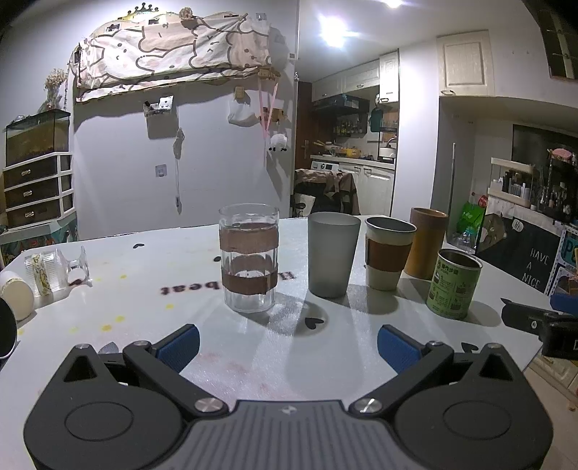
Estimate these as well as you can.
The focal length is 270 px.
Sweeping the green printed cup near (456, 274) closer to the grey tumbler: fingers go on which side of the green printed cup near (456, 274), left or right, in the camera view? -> right
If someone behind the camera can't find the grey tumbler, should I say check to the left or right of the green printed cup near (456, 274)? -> left
